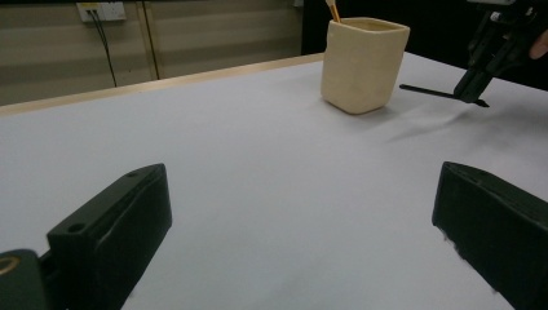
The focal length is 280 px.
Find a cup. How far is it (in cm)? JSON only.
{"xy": [363, 62], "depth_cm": 34.0}
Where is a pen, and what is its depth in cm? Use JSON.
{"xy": [433, 93], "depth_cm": 40.8}
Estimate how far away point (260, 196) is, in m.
0.249
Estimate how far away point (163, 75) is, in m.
1.475
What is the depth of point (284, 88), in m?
0.454
